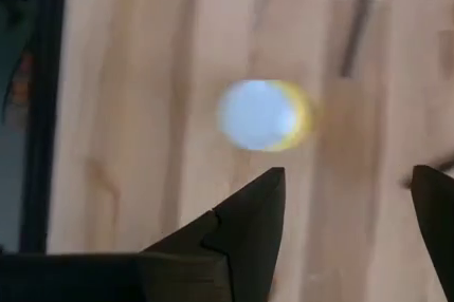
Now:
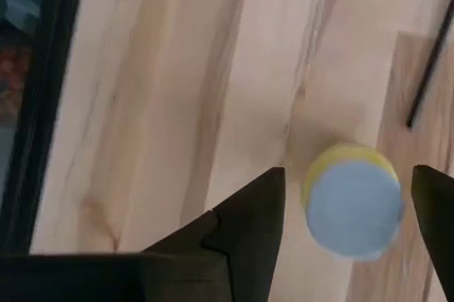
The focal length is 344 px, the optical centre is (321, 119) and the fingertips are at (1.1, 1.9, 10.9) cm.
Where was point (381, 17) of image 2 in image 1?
out of view
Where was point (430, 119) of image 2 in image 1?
[363, 70]
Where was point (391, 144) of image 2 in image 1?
[331, 94]
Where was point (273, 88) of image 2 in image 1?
[230, 54]
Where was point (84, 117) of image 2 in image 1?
[80, 95]
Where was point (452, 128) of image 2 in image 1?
[383, 75]
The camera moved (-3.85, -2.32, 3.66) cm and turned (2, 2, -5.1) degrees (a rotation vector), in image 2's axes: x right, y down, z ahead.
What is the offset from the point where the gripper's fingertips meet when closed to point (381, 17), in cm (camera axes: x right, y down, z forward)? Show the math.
In image 1: out of view, so can't triangulate
Depth by eye ≈ 19.2 cm
Right of the camera = (x − centre x) × depth / focal length = (381 − 321) × 19.2 / 344 = 3.3 cm
Down from the camera = (y − centre y) × depth / focal length = (17 − 119) × 19.2 / 344 = -5.7 cm
From the fingertips = (right, down, depth) − fingertips = (3.3, -5.7, 19.2) − (1.1, 1.9, 10.9) = (2.2, -7.6, 8.3) cm
Between the fingers? no
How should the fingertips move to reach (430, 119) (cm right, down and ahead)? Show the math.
In image 1: (363, 70)
Lens distortion: small
Corrected for the turn = (363, 70) rotated by (-2, -2, 5.1) degrees = (354, 86)
Parallax in x = 354 − 430 = -76 px
Pixels from centre = 354 − 321 = 33 px
Depth = (focal length × move right − pixels from centre × move ahead) / parallax = (344 × (-3.85) − 33 × 3.66) / (-76) = (-1324.4 − 120.78) / (-76) = -1445.18 / (-76) = 19.0 cm
Right of the camera = (x − centre x) × depth / focal length = (430 − 321) × 19.0 / 344 = 6.0 cm
Down from the camera = (y − centre y) × depth / focal length = (119 − 119) × 19.0 / 344 = 0.0 cm
From the fingertips = (right, down, depth) − fingertips = (6.0, 0.0, 19.0) − (1.1, 1.9, 10.9) = (4.9, -1.9, 8.1) cm
Between the fingers? no
